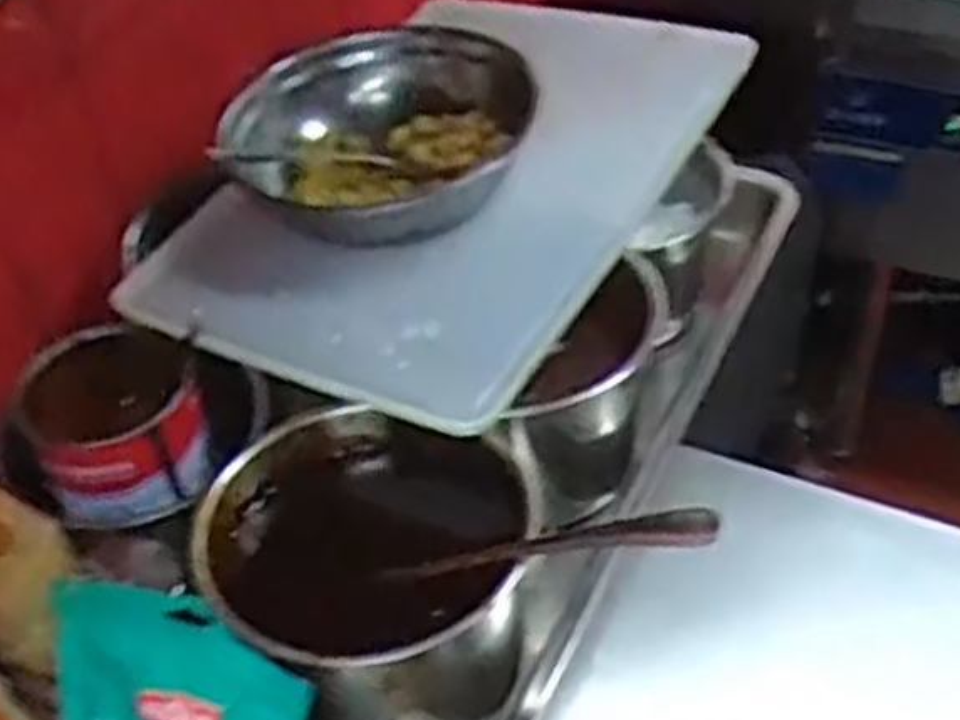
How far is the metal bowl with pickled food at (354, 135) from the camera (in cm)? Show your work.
Opposite edges: (211, 154), (537, 103)
Physical size ≈ 21.3 cm
Apparent size = sqrt((537 - 211)^2 + (154 - 103)^2) = 330 px
Focal length ≈ 1240 px
Distance = focal length * physical size / apparent size = 1240 * 21.3 / 330 = 80.0 cm
